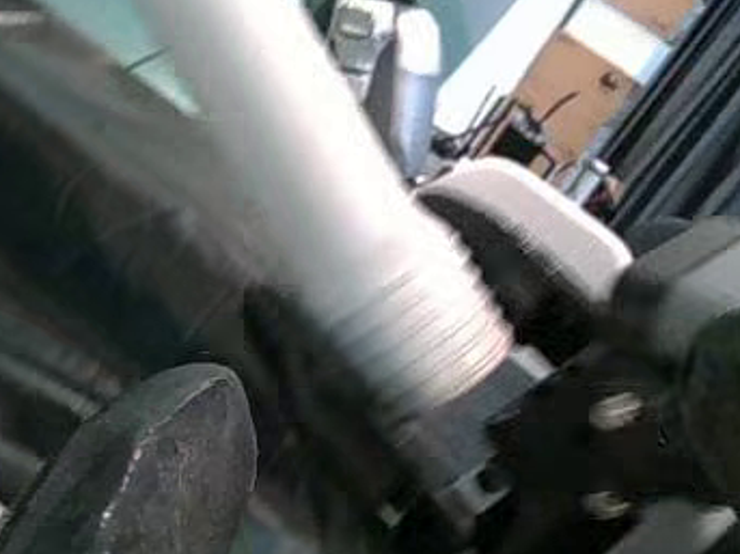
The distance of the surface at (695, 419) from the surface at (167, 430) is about 61 mm.
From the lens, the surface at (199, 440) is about 89 mm away.
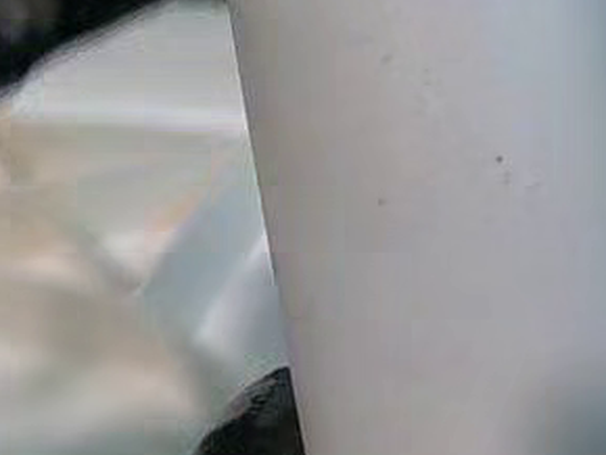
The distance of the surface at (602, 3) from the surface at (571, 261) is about 23 mm.
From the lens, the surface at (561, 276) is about 65 mm away.
